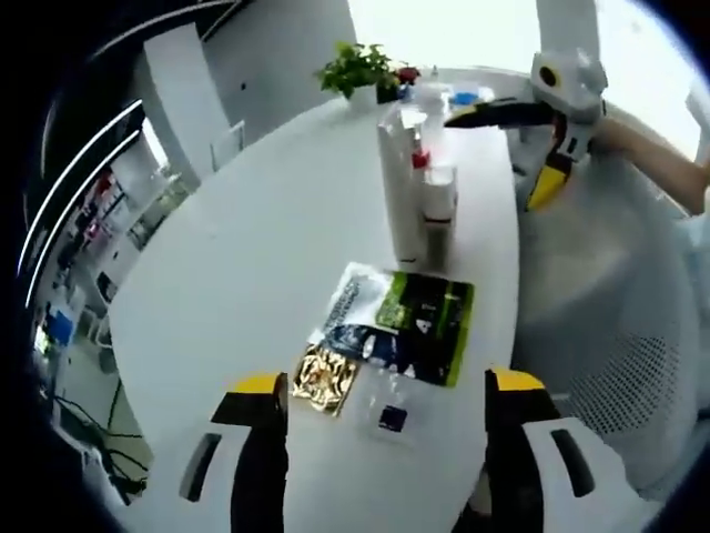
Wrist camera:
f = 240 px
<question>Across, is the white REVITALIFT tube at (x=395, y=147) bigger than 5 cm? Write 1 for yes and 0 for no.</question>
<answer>0</answer>
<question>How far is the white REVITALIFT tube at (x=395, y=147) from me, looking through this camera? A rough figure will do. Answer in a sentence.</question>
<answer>The z-distance from the camera to the white REVITALIFT tube at (x=395, y=147) is 15 cm.</answer>
